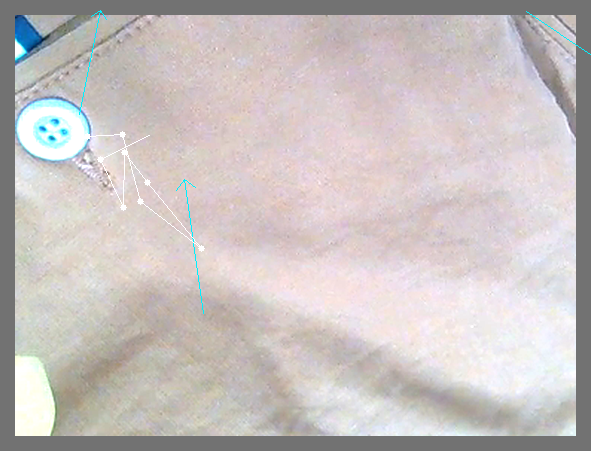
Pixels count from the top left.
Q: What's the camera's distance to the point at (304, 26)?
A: 16.2 cm
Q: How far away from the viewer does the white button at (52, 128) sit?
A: 15.5 cm
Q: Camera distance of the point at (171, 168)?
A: 16.6 cm
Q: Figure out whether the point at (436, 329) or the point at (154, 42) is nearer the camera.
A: the point at (154, 42)
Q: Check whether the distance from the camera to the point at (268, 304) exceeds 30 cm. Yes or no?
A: no
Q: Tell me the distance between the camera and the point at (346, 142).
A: 17.5 cm
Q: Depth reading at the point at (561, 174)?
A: 19.3 cm
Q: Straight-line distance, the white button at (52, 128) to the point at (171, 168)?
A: 3.2 cm
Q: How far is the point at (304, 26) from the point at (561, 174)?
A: 10.2 cm
